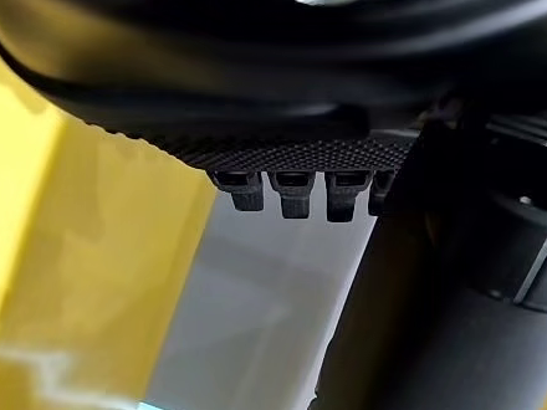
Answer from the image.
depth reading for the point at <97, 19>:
5.3 cm.
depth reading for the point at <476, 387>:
5.7 cm.
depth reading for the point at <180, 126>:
6.9 cm.
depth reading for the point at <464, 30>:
4.5 cm.
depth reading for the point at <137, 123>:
6.9 cm.
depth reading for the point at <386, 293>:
6.3 cm.
